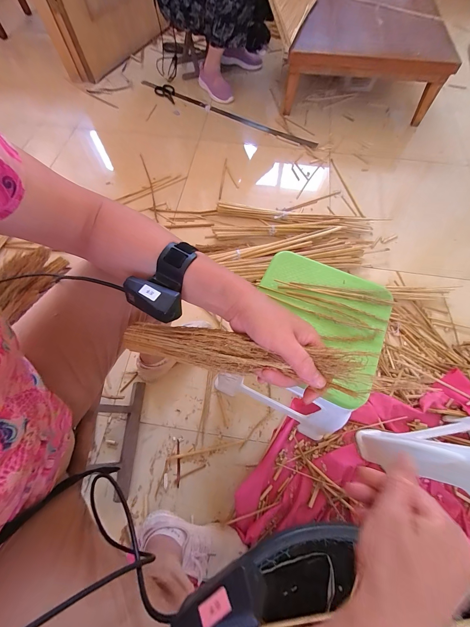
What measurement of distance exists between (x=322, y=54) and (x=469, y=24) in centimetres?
137.9

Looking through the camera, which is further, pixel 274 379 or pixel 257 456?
pixel 257 456

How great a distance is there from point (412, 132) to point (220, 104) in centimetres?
93.3

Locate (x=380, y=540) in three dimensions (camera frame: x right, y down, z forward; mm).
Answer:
(103, 162, 180)

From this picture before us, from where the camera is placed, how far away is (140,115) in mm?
1279

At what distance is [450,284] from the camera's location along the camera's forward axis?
31.73 inches

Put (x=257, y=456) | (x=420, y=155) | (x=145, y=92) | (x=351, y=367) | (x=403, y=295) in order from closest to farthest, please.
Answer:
(x=351, y=367) < (x=257, y=456) < (x=403, y=295) < (x=420, y=155) < (x=145, y=92)

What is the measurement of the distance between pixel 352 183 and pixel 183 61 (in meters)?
1.266

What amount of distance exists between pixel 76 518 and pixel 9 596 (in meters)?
0.089

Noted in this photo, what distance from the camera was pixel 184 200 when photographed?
4.274 feet

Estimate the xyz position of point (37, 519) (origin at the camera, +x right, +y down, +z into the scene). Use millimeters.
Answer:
(-266, 278, 341)

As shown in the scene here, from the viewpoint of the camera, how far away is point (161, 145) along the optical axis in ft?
4.108

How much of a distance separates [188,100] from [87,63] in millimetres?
517

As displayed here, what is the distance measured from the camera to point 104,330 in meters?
0.390

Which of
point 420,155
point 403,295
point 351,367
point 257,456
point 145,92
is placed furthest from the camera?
point 145,92

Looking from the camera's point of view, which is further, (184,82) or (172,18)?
(184,82)

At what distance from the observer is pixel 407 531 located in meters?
0.177

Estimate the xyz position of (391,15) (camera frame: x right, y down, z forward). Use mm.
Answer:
(677, -1288, 1093)

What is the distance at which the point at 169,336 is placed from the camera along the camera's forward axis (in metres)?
0.324

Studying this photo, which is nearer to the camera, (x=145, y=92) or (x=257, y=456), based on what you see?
(x=257, y=456)

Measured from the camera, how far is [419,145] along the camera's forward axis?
3.654 feet

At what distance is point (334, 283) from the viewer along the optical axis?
476mm

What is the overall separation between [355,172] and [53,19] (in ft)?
5.085
